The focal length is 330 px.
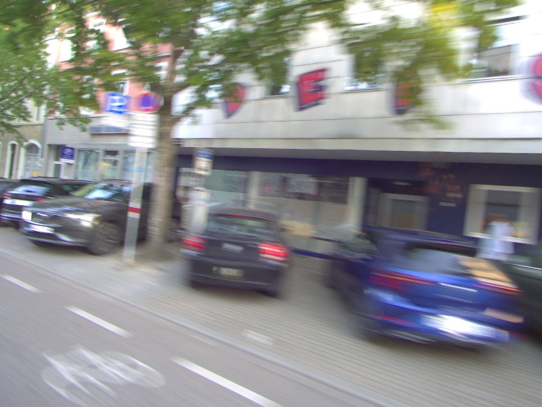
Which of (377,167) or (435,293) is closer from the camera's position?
(435,293)

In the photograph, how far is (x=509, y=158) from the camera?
752 centimetres

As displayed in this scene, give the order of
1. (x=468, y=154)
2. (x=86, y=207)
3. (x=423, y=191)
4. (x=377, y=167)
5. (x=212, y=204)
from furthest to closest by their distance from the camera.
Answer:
(x=212, y=204), (x=423, y=191), (x=377, y=167), (x=468, y=154), (x=86, y=207)

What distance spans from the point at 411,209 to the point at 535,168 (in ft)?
11.6

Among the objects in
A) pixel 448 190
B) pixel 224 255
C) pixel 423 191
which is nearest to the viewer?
pixel 224 255

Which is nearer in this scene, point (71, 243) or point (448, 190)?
point (71, 243)

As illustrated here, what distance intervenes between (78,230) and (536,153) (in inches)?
371

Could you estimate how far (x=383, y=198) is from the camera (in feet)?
37.3

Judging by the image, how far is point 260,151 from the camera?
1059cm

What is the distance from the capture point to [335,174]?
34.3 feet

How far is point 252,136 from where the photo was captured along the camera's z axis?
12161 mm

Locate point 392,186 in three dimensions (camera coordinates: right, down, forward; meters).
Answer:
(4.05, -0.55, 11.31)

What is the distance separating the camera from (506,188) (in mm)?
8334

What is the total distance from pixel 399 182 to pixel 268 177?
17.7ft

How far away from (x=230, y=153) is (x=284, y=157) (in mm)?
1968

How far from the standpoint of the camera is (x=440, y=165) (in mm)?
8737

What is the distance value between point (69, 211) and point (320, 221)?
6.92 m

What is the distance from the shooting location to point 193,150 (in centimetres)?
1208

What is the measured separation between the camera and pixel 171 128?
7604 millimetres

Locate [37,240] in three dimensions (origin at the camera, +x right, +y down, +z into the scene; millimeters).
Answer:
(-4857, 748, 6842)

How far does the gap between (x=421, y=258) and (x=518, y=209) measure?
38.5 ft

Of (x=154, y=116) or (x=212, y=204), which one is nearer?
(x=154, y=116)

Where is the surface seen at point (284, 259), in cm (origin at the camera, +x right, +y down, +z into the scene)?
(21, 86, 525)
